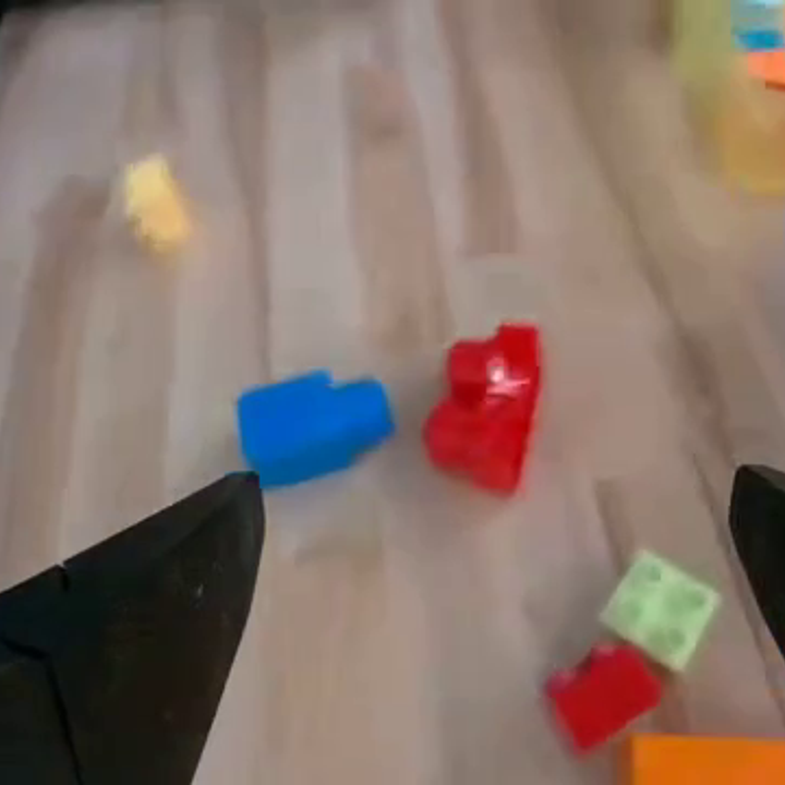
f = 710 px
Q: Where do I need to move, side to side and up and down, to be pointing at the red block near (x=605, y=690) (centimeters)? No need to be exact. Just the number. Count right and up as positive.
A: [+4, -11]
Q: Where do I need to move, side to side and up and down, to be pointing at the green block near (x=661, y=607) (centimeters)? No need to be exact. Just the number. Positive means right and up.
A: [+6, -10]
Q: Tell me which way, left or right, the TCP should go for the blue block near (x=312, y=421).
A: left
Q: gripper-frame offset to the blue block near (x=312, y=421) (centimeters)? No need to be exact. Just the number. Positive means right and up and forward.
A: [-6, -5, +16]
